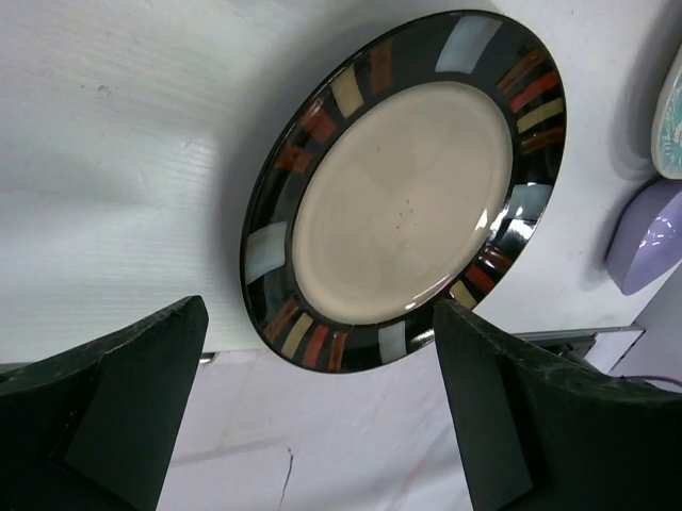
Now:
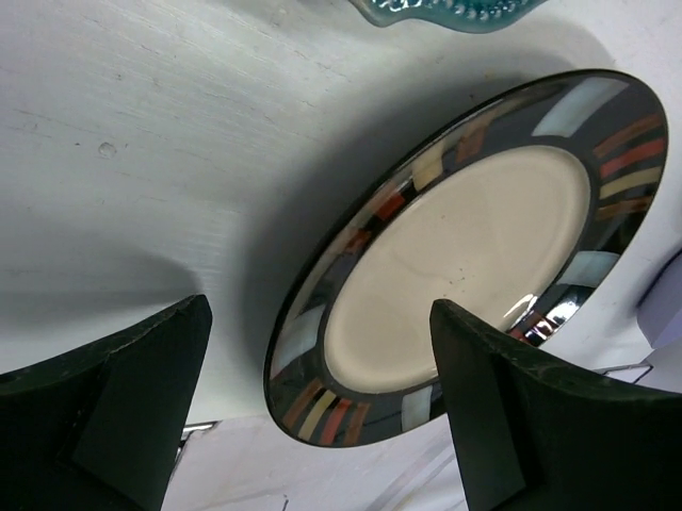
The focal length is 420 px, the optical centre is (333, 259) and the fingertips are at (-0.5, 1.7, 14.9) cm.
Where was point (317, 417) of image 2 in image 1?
[297, 339]
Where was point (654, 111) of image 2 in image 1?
[534, 46]
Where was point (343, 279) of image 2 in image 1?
[298, 201]
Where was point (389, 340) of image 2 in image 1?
[355, 271]
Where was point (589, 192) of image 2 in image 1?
[507, 127]
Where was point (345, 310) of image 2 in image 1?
[306, 236]
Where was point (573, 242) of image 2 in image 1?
[508, 175]
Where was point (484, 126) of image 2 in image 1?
[386, 59]
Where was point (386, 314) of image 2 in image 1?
[347, 245]
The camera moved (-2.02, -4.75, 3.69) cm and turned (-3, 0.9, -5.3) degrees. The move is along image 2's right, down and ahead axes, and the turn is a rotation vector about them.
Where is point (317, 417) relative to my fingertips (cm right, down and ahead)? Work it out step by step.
Match in image 1: (297, 339)
Lens distortion: small
Corrected for the turn = (297, 339) rotated by (3, -0.9, 5.3) degrees = (284, 313)
Shift in y = 313 - 417 = -104 px
Pixels from centre = 313 - 259 = 54 px
Depth = (focal length * move down - pixels from centre * move ahead) / shift = (420 * (-4.75) - 54 * 3.69) / (-104) = (-1995 - 199.26) / (-104) = -2194.26 / (-104) = 21.1 cm
Right of the camera = (x - centre x) * depth / focal length = (317 - 333) * 21.1 / 420 = -0.8 cm
Down from the camera = (y - centre y) * depth / focal length = (417 - 259) * 21.1 / 420 = 7.9 cm
From the fingertips = (right, down, depth) - fingertips = (-0.8, 7.9, 21.1) - (-0.5, 1.7, 14.9) = (-0.3, 6.2, 6.2) cm
Would closing now pinch that exact spot? no
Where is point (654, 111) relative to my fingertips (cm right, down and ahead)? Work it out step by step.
Match in image 1: (534, 46)
Lens distortion: small
Corrected for the turn = (534, 46) rotated by (3, -0.9, 5.3) degrees = (551, 39)
Shift in x = 551 - 654 = -103 px
Pixels from centre = 551 - 333 = 218 px
Depth = (focal length * move right - pixels from centre * move ahead) / shift = (420 * (-2.02) - 218 * 3.69) / (-103) = (-848.4 - 804.42) / (-103) = -1652.82 / (-103) = 16.0 cm
Right of the camera ~ 12.4 cm
Down from the camera ~ -5.7 cm
From the fingertips = (right, down, depth) - fingertips = (12.4, -5.7, 16.0) - (-0.5, 1.7, 14.9) = (12.9, -7.4, 1.1) cm
Would closing now pinch that exact spot? no
